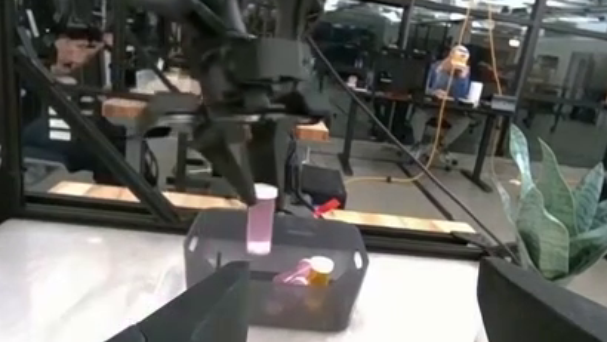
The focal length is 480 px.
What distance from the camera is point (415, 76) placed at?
3.48 m

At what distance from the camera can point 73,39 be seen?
1914 mm

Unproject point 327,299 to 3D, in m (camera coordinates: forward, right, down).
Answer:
(0.488, 0.025, 0.132)

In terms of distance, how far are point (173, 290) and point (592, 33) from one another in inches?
171.29

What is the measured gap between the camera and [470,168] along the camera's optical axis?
3851 millimetres

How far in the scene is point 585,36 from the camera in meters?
3.87

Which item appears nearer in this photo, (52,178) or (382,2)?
(52,178)

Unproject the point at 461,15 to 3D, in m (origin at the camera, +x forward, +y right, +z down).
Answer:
(3.624, 1.184, -1.159)

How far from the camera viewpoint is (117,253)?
2.047 feet

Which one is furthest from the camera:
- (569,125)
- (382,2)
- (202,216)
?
(569,125)

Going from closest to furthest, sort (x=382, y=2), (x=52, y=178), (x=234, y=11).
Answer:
1. (x=234, y=11)
2. (x=52, y=178)
3. (x=382, y=2)

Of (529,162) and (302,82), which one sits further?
(529,162)

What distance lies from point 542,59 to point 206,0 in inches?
161.93

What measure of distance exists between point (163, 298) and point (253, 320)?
0.357ft

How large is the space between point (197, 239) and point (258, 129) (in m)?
0.18

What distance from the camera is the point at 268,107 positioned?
0.41 metres

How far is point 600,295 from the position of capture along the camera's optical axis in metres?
2.29

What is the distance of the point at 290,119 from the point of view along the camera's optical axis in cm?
43.1

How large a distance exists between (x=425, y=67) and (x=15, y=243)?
3.20m

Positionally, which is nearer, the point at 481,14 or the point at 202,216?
the point at 202,216

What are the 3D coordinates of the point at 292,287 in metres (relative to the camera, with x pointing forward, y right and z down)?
(0.485, -0.011, 0.119)

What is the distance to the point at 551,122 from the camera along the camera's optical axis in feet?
13.01

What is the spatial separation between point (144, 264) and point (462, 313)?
1.301 ft
